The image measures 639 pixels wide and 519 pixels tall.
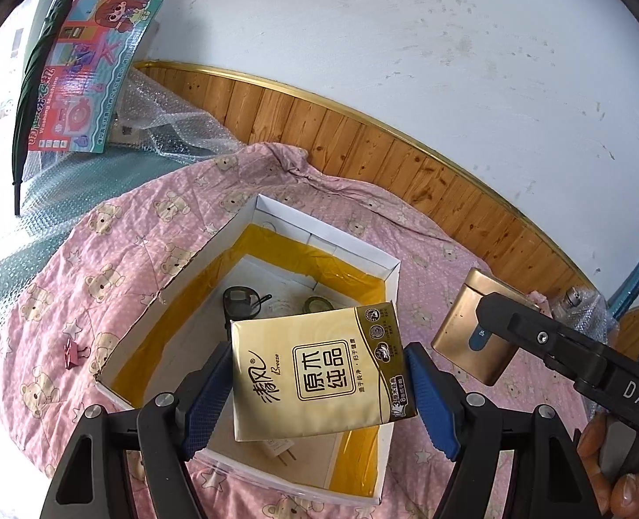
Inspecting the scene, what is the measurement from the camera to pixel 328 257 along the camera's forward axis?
39.0 centimetres

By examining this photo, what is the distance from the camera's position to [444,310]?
0.529 metres

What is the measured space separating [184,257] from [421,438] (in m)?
0.443

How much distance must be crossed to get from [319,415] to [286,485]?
0.096 m

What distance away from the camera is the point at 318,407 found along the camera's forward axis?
92mm

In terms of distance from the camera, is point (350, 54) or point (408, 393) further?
point (350, 54)

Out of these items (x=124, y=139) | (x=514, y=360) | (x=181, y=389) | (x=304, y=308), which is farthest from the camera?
(x=124, y=139)

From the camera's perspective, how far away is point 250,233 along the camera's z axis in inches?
15.46

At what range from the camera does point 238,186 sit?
553 millimetres

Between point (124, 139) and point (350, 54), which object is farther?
point (124, 139)

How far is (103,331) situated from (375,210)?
64.2 cm

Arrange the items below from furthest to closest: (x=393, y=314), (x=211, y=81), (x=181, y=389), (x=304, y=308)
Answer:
(x=211, y=81), (x=304, y=308), (x=393, y=314), (x=181, y=389)

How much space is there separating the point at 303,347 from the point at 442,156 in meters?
0.667

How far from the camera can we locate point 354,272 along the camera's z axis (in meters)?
0.395

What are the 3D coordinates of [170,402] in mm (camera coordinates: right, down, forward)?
(-48, 45, 68)

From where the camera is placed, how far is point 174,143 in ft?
1.909

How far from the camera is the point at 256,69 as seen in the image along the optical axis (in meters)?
0.580

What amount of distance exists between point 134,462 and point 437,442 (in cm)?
28.4

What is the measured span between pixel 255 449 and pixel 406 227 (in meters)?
0.625

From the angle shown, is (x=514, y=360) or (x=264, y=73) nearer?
(x=514, y=360)

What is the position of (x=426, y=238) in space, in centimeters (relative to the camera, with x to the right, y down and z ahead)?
(29.1, -5.9, 69.2)

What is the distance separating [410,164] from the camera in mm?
638

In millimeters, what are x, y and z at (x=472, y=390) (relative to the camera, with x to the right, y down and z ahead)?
(280, 234, 391)
